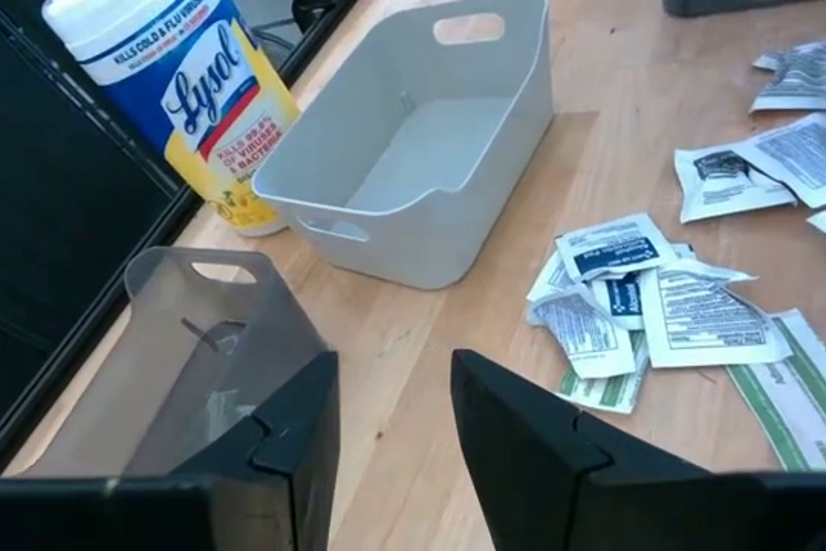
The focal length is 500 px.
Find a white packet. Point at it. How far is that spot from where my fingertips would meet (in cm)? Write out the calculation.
Where the fingertips would meet: pixel (391, 367), depth ≈ 11.0 cm
White packet: pixel (705, 328), depth ≈ 21.8 cm
Forward = object depth - fingertip depth = 21.8 - 11.0 = 10.8 cm
Right of the fingertips ≈ 15.0 cm
Down from the fingertips ≈ 0.2 cm
Straight-line distance = √(forward² + right² + down²) = √(10.8² + 15.0² + 0.2²) = 18.5 cm
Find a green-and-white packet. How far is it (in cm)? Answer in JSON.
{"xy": [785, 387], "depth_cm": 19.7}
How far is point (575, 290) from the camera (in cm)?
24.0
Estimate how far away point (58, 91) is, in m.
1.858
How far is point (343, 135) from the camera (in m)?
0.378
